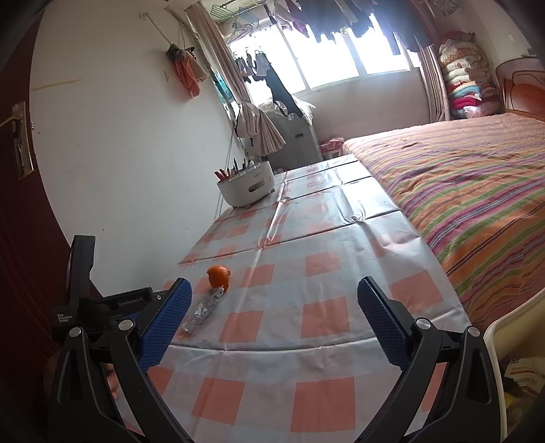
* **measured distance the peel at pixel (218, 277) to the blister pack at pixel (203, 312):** 6.7 centimeters.
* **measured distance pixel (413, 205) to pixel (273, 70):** 177.8 centimeters.
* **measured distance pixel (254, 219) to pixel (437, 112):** 275.6 centimeters.
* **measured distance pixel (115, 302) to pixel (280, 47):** 293.9 centimeters.
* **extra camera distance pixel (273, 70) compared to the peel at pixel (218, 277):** 116.7 centimeters.
